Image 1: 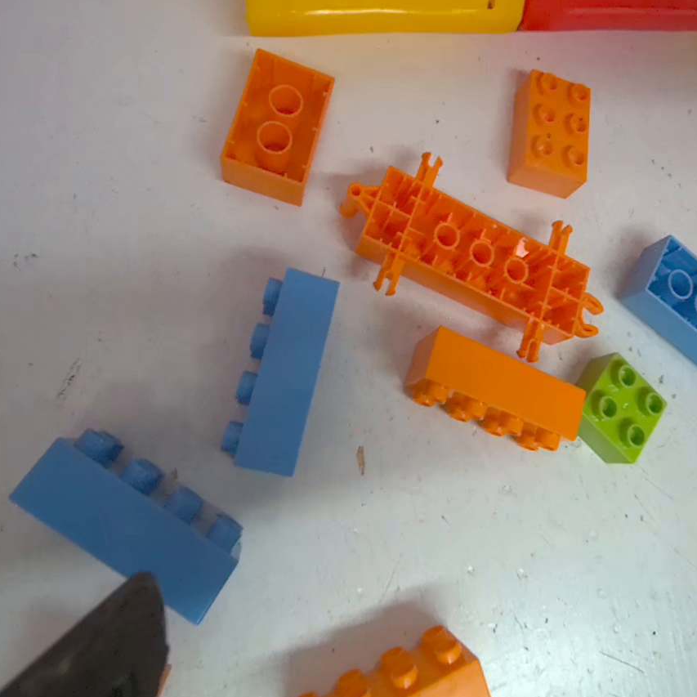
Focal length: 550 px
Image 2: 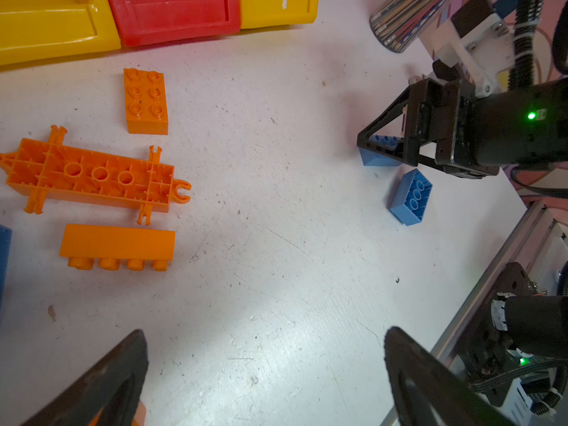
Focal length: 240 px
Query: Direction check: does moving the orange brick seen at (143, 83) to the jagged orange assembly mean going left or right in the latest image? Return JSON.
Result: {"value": "left"}
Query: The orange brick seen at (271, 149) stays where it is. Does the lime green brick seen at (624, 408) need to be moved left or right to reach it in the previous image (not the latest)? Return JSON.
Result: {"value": "left"}
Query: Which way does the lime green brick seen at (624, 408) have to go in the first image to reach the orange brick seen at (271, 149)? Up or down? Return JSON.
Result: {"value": "up"}
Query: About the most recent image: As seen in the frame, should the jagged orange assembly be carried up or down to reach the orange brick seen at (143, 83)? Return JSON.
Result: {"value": "up"}
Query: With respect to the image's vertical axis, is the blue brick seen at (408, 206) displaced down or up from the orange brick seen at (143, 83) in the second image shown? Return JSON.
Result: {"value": "down"}
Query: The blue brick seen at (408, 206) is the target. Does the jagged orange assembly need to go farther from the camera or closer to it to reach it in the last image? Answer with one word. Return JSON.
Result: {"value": "farther"}
